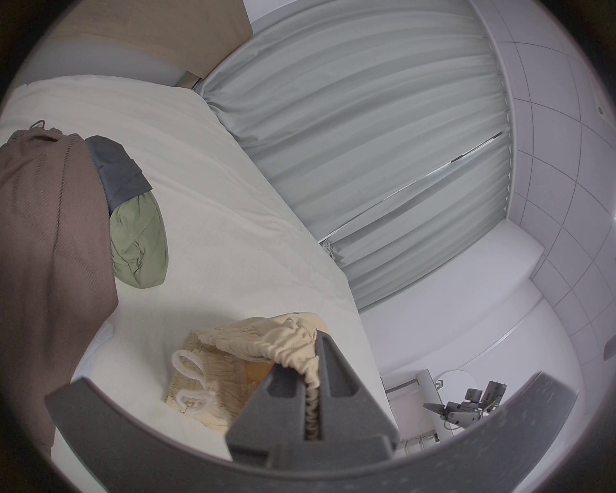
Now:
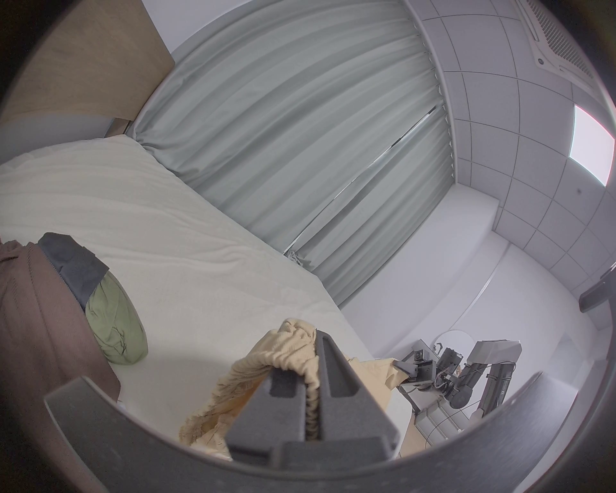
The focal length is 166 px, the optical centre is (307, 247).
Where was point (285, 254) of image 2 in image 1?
[320, 243]
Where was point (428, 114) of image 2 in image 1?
[493, 138]
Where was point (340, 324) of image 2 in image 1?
[357, 327]
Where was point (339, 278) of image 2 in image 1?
[366, 283]
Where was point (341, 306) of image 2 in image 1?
[360, 311]
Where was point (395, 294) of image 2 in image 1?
[416, 316]
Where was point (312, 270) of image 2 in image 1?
[342, 266]
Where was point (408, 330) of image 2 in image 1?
[418, 356]
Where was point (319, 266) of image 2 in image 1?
[350, 264]
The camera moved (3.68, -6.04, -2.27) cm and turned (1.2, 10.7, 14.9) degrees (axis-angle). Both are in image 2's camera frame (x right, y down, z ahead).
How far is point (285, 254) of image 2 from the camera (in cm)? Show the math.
Same point in image 1: (320, 243)
Lens distortion: small
Without the rotation = (320, 243) rotated by (-1.2, -10.7, -14.9) degrees = (288, 247)
Disparity in y = 247 - 254 = -7 px, too small to triangulate
Depth by eye ≈ 149.4 cm
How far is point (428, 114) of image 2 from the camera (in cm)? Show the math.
Same point in image 1: (493, 138)
Lens distortion: too large to triangulate
Depth by eye ≈ 123.5 cm
